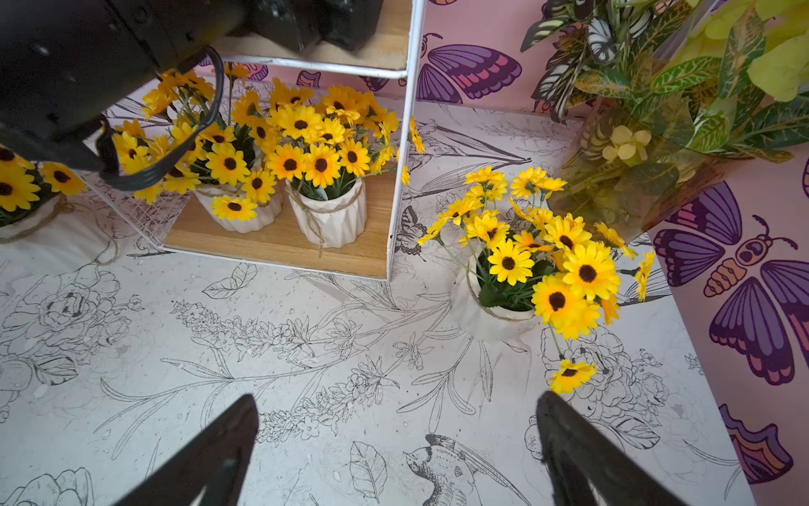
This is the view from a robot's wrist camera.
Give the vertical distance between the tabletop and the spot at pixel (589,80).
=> 0.197 meters
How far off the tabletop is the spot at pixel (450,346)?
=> 0.000 meters
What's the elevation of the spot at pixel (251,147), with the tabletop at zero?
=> 0.131 meters
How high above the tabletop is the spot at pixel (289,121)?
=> 0.168 meters
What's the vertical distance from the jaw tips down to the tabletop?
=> 0.225 meters
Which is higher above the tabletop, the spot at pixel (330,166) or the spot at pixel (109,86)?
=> The spot at pixel (109,86)
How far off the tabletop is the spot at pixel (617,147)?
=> 0.132 meters
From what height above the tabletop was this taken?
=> 0.333 meters
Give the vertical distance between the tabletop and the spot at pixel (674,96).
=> 0.199 meters
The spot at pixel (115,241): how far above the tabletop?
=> 0.000 meters
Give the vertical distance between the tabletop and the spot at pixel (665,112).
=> 0.185 meters
